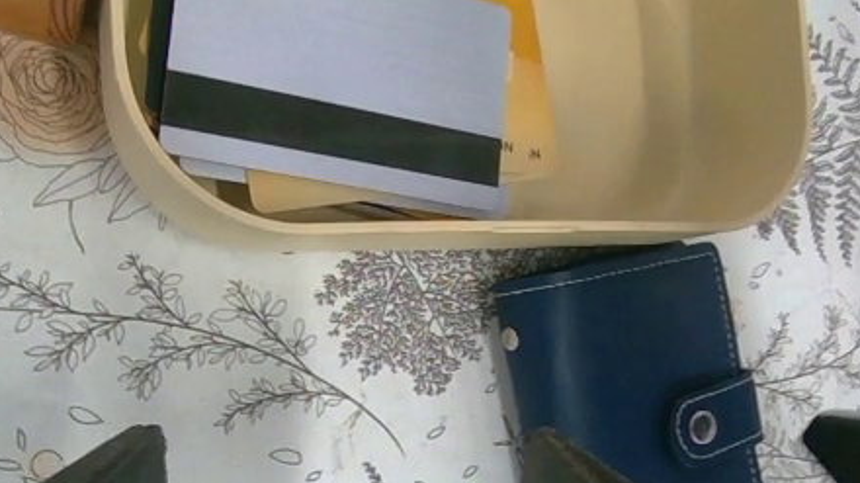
What's the approach distance from the fingertips to the beige dish seen at (696, 53) (cm)? Number only.
15.6

from the fingertips, is the cards seen at (335, 63) under 20 cm away
yes

By how much, and which way, is the beige dish seen at (696, 53) off to the side of the gripper (cm)? Number only. Count right as positive.
+10.9

